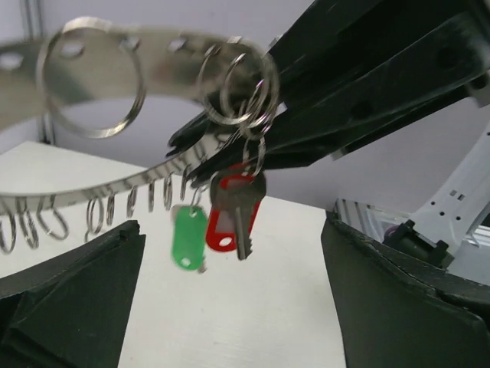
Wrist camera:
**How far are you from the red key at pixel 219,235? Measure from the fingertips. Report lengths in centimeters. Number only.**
1.6

